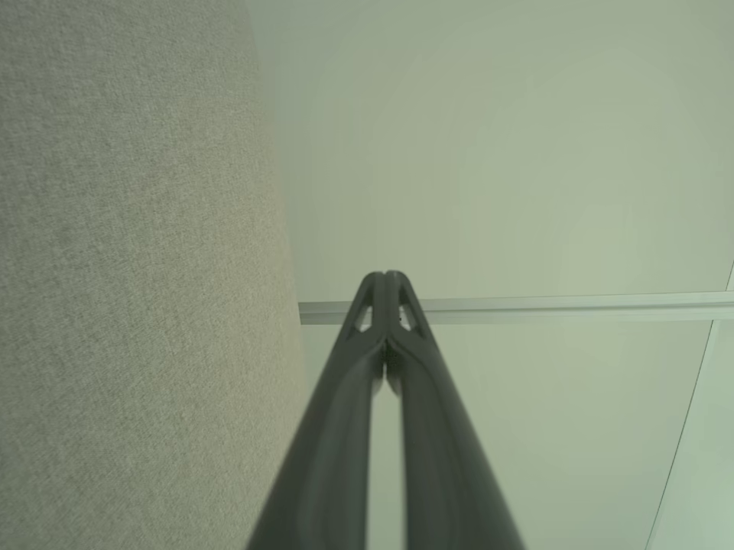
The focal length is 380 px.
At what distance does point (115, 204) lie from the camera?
0.194 meters

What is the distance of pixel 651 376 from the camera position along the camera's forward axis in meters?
0.901

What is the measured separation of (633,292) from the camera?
818mm

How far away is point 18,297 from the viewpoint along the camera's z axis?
0.480 ft

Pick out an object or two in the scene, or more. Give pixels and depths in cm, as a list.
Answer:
- table (75, 268): 17.1 cm

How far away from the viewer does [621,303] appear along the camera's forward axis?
2.727 feet

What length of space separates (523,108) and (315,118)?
16.13 inches

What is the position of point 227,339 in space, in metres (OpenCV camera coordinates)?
(-0.111, 0.051, 0.302)

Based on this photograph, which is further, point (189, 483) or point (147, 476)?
point (189, 483)

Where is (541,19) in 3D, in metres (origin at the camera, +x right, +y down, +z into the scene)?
(0.319, -0.466, 0.638)

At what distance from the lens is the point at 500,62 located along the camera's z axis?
67.2 centimetres

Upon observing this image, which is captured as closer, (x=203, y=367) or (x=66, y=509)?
(x=66, y=509)

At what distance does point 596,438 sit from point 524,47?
98.2 cm

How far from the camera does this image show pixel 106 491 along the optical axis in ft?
0.617

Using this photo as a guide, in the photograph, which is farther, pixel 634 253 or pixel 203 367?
pixel 634 253

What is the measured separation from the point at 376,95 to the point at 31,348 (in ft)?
2.296

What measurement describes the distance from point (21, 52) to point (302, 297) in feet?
2.462

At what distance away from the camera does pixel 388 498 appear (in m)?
1.071
